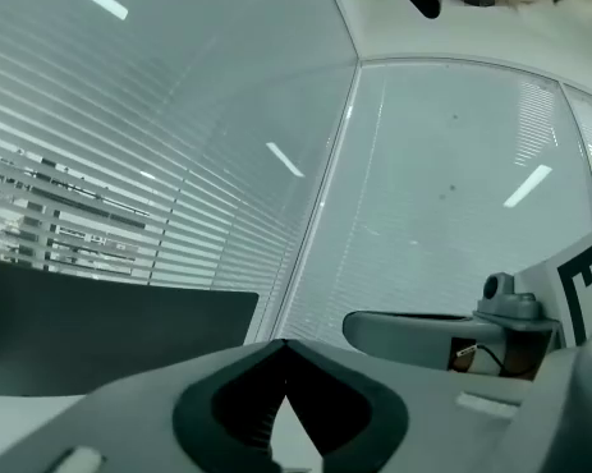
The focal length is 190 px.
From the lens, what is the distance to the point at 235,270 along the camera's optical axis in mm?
514

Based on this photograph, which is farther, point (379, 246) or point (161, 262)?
point (379, 246)

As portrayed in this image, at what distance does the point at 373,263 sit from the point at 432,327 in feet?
2.083

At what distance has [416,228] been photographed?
633mm

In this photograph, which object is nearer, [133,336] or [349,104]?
[133,336]

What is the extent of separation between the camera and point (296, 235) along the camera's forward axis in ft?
2.431

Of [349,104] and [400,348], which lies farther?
[349,104]

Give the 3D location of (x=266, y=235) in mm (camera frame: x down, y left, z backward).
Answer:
(-2, 92, -598)

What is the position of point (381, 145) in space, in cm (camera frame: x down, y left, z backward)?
(-40.8, -38.0, -78.2)

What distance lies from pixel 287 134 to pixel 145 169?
438 millimetres

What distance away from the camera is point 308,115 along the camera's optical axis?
659 mm

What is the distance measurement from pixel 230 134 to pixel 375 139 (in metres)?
0.674

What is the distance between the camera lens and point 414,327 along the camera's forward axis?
0.085 m

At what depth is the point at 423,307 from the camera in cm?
55.2

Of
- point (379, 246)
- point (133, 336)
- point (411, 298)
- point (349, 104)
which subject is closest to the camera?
point (133, 336)

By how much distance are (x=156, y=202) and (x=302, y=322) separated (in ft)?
2.166

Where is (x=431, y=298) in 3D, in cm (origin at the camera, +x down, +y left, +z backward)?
(20.0, -45.1, -54.8)

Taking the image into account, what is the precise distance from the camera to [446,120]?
655mm

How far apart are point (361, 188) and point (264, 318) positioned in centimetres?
64.9

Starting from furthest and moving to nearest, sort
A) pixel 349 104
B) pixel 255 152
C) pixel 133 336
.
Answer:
1. pixel 349 104
2. pixel 255 152
3. pixel 133 336

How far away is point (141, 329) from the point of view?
0.865 ft

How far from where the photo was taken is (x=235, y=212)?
1.570 feet

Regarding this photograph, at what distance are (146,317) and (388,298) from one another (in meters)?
0.685
